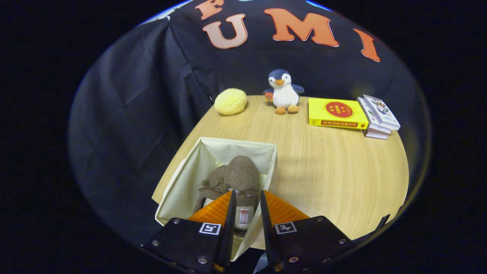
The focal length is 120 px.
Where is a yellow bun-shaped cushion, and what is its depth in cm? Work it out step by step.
Position in the image: (230, 101)
Edges: (214, 101), (247, 101)
Apparent span = 247 - 214 = 33 px
Actual span: about 16.3 cm
Distance from the camera = focal length * actual span / apparent span = 120 * 16.3 / 33 = 59.3 cm
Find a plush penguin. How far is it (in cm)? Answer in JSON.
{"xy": [283, 92], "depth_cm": 51.1}
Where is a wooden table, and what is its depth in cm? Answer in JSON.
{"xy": [327, 171], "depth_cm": 32.7}
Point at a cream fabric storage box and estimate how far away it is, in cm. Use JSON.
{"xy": [182, 186], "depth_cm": 24.8}
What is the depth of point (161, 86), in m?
0.68
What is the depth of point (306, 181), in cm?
32.8
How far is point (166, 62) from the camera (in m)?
0.60
